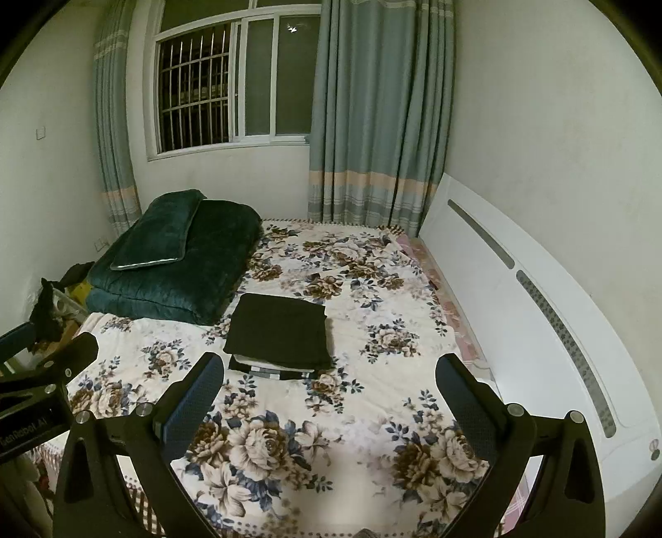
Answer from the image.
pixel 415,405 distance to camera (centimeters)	66.5
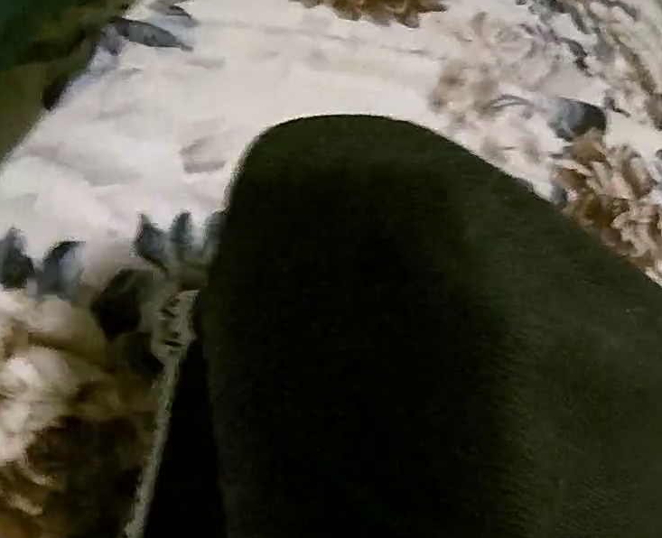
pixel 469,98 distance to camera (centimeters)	35.8
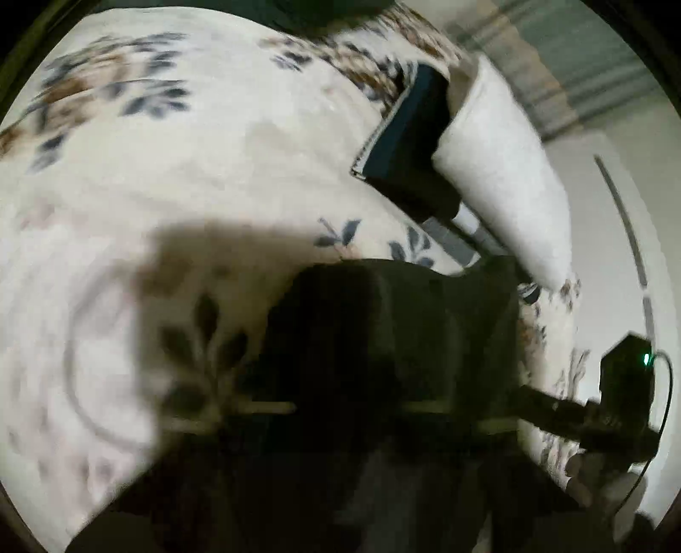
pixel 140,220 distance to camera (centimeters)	10.1
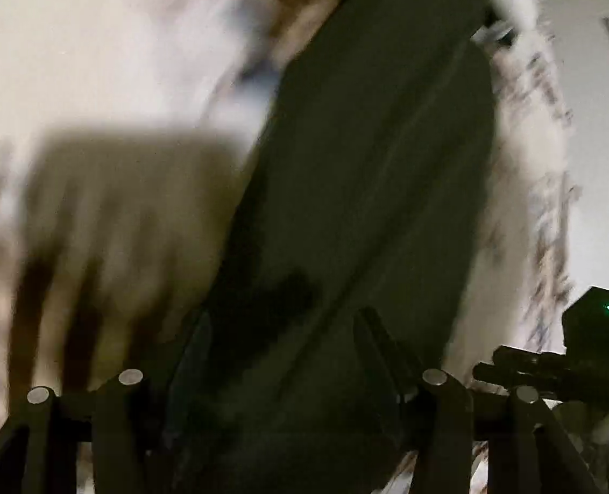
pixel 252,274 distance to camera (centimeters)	17.8
